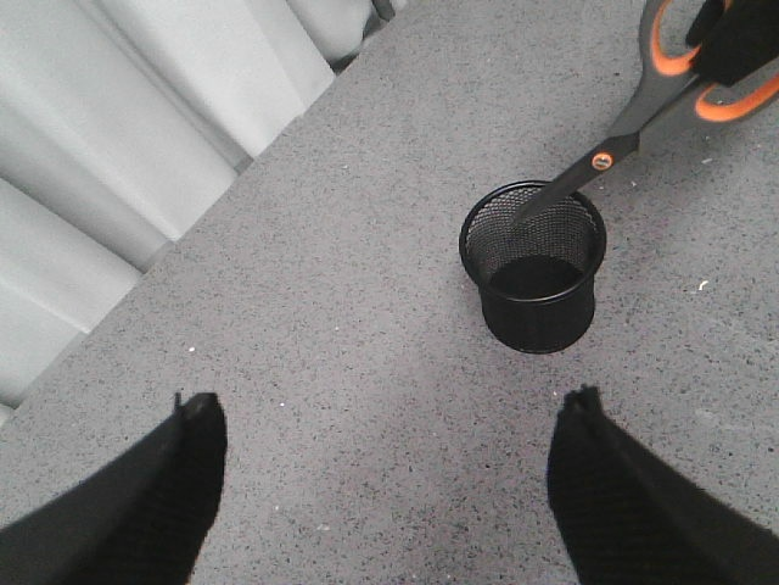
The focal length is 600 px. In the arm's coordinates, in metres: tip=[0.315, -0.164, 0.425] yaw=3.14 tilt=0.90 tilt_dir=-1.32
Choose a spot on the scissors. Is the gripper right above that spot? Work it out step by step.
Scissors: pixel (670, 102)
Where the gripper would land: (519, 554)
Offset right in the image: about 0.102 m
Offset up in the image: about 0.188 m
Image right, in the arm's axes = (cos(yaw), sin(yaw)) = (cos(3.14), sin(3.14)) = (-1.000, 0.002)
Image up, in the arm's axes = (-sin(yaw), cos(yaw)) = (-0.002, -1.000)
Move = offset right * image right + offset up * image up = 0.102 * (-1.000, 0.002) + 0.188 * (-0.002, -1.000) = (-0.102, -0.188) m
New position = tip + move = (0.315, -0.164) + (-0.102, -0.188) = (0.213, -0.352) m
Length of the move = sqrt((-0.102)^2 + (-0.188)^2) = 0.214 m
Lined up (within 0.02 m)? 0.214 >= 0.02, so no
